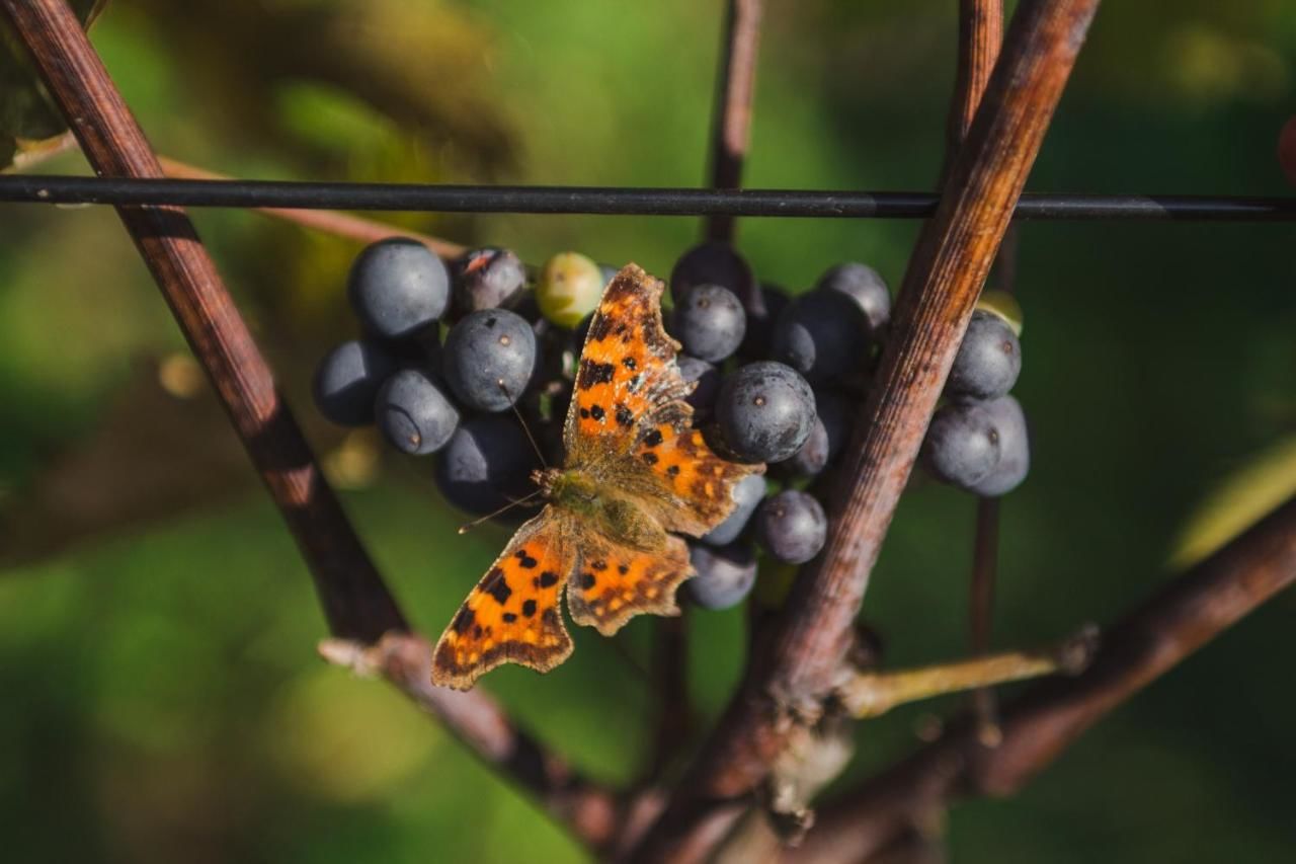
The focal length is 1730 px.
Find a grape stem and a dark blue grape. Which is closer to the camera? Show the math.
Grape stem: at (962, 676), depth ≈ 20.2 cm
Dark blue grape: at (764, 411), depth ≈ 17.5 cm
Depths: 17.5 < 20.2
Closer: dark blue grape
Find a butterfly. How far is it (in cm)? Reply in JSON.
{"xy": [602, 501], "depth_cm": 19.1}
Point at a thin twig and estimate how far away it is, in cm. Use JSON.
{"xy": [324, 216], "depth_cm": 21.2}
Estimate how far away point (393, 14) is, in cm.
24.6
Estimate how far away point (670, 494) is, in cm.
18.5
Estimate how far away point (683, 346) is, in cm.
18.7
